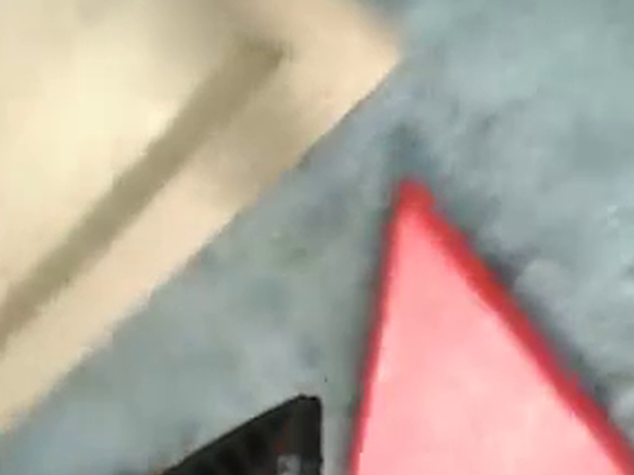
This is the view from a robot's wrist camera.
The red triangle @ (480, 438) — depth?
Its depth is about 14.7 cm.
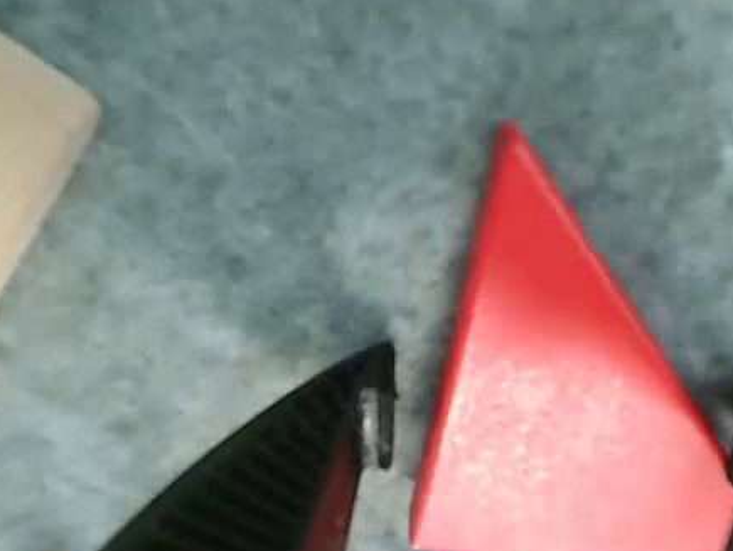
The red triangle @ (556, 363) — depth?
Its depth is about 10.3 cm.
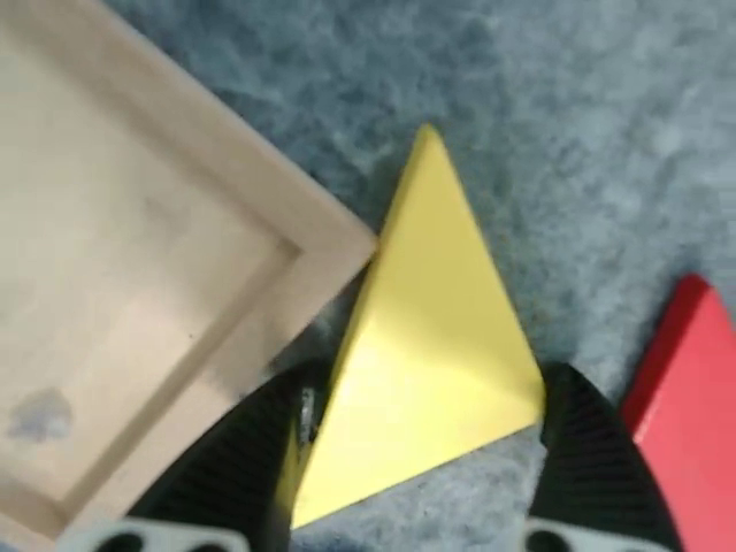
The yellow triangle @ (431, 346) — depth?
Its depth is about 10.2 cm.
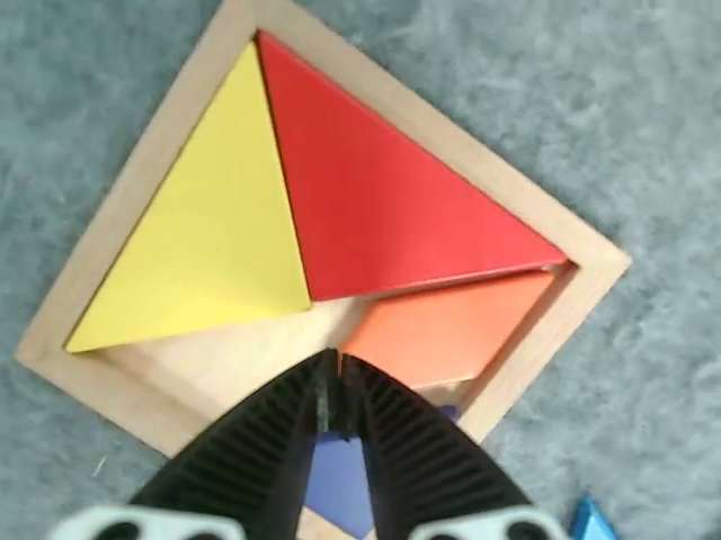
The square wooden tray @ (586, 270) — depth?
Its depth is about 13.5 cm.
